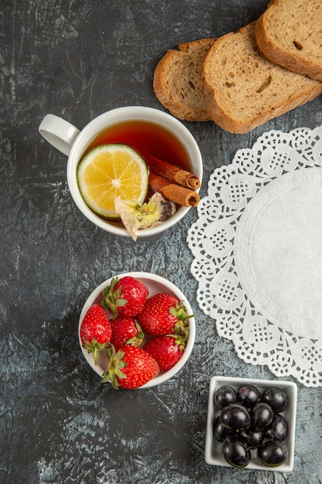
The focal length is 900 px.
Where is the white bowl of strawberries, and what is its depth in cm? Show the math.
Position in the image: (137, 329)
Edges: (98, 374), (175, 286)
Apparent size = sqrt((175 - 98)^2 + (374 - 286)^2) = 117 px
True size ≈ 8.7 cm
Distance = focal length * true size / apparent size = 900 * 8.7 / 117 = 66.9 cm
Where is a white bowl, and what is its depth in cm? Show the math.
Position in the image: (152, 289)
Edges: (83, 308), (194, 334)
Apparent size = sqrt((194 - 83)^2 + (334 - 308)^2) = 114 px
True size ≈ 8.7 cm
Distance = focal length * true size / apparent size = 900 * 8.7 / 114 = 68.7 cm
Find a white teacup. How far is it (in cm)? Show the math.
Position in the image: (100, 124)
Edges: (42, 135), (201, 177)
Apparent size = sqrt((201 - 42)^2 + (177 - 135)^2) = 164 px
True size ≈ 11.9 cm
Distance = focal length * true size / apparent size = 900 * 11.9 / 164 = 65.3 cm
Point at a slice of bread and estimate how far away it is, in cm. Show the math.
Position in the image: (182, 80)
Edges: (180, 118), (186, 42)
Apparent size = sqrt((186 - 180)^2 + (118 - 42)^2) = 76 px
True size ≈ 6.1 cm
Distance = focal length * true size / apparent size = 900 * 6.1 / 76 = 72.2 cm
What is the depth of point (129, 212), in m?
0.647
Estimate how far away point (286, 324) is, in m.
0.713
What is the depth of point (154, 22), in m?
0.735
